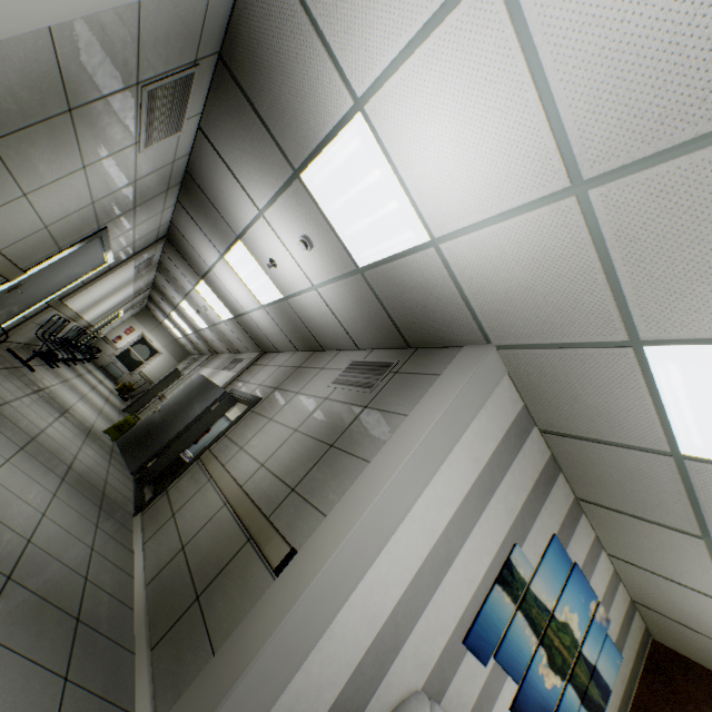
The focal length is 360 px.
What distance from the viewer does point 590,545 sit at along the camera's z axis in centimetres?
383

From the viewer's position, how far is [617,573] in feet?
13.6

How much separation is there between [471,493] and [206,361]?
1166 cm

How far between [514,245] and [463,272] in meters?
0.46

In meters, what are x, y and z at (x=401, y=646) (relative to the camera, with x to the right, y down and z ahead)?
(0.31, 1.99, 2.44)

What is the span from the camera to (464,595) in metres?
2.78

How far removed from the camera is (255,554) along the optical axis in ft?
8.53

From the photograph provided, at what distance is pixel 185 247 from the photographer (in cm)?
662

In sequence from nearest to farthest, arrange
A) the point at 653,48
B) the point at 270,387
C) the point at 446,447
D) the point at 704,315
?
the point at 653,48 → the point at 704,315 → the point at 446,447 → the point at 270,387

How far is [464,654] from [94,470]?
4.90 meters

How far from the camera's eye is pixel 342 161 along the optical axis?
2666mm

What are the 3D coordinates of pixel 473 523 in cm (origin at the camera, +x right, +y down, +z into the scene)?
(93, 133, 283)

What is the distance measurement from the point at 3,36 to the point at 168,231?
5.53m

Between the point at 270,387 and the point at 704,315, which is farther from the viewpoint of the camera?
the point at 270,387

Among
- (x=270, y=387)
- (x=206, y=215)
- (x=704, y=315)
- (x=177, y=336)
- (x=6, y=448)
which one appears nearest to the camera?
(x=704, y=315)

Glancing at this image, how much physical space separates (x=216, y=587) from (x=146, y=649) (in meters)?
0.57

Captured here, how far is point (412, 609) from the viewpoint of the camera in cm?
249

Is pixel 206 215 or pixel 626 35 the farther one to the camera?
pixel 206 215

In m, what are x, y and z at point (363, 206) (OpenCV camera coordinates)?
(0.06, -1.19, 2.83)

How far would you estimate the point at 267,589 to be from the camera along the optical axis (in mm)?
2260

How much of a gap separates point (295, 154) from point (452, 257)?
5.17 feet

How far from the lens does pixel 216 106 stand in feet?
10.5

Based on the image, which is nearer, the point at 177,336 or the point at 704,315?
the point at 704,315
